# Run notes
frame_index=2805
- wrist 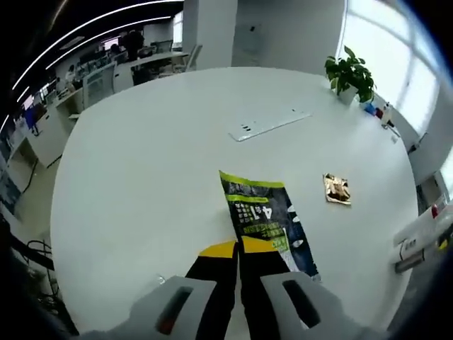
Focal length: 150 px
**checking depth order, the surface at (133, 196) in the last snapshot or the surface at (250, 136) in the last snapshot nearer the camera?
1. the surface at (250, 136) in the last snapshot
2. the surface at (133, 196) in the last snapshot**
2

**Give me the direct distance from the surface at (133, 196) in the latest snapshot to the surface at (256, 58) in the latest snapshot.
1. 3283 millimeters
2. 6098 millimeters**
1

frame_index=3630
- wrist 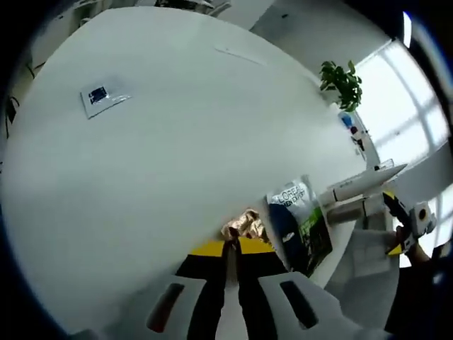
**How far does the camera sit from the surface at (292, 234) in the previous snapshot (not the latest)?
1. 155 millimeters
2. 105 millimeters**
1

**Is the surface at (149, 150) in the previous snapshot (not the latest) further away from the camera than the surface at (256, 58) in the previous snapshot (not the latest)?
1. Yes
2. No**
2

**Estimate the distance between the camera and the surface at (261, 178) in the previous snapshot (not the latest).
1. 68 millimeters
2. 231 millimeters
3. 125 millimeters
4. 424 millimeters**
2

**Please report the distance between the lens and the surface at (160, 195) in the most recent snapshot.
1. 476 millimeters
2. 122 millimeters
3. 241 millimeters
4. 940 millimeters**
2

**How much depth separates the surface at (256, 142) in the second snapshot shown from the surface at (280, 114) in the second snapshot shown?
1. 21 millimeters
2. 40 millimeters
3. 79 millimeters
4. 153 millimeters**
3

